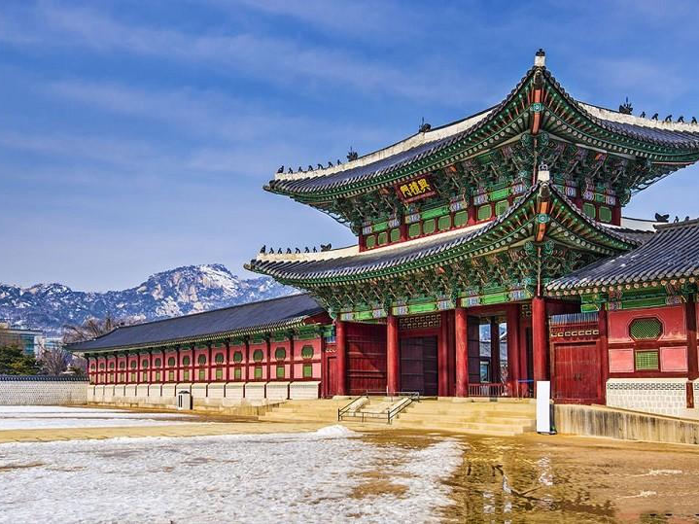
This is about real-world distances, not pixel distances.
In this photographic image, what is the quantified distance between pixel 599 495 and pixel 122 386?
178 feet

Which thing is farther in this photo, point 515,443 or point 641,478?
point 515,443

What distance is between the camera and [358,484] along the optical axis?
12.2 m

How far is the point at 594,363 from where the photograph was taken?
25116 millimetres

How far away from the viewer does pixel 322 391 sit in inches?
1517

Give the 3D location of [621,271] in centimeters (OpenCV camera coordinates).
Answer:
(834, 30, 2347)

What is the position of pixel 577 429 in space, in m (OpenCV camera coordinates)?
(6.82, 4.99, 22.90)

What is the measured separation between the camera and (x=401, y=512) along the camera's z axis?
980cm

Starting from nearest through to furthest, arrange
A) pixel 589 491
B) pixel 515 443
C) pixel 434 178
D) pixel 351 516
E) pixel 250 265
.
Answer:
1. pixel 351 516
2. pixel 589 491
3. pixel 515 443
4. pixel 434 178
5. pixel 250 265

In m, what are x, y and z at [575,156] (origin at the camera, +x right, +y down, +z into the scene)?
(8.50, -3.99, 28.91)

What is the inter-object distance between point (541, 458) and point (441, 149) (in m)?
16.4

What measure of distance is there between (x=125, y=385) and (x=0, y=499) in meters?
51.2

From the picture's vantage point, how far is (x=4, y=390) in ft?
216

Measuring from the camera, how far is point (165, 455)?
54.8ft

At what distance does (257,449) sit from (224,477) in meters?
5.17

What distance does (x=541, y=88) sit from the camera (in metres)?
25.5

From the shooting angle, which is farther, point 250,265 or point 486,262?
point 250,265

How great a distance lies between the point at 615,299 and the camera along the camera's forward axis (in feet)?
80.3

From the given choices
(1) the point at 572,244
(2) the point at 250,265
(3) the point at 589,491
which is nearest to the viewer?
(3) the point at 589,491

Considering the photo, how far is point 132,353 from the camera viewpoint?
196 ft

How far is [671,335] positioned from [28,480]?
1813cm

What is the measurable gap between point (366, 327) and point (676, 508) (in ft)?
90.9

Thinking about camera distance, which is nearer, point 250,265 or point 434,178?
point 434,178
